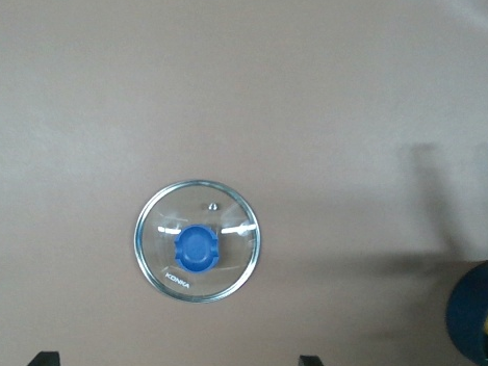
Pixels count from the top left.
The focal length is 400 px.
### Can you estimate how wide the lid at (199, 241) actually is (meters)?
Close to 0.173 m.

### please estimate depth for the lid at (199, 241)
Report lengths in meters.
The camera is 0.504 m from the lid at (199, 241).

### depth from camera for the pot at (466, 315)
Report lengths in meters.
Depth: 0.531 m.

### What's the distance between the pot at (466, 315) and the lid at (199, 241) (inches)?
It's about 14.5 in.

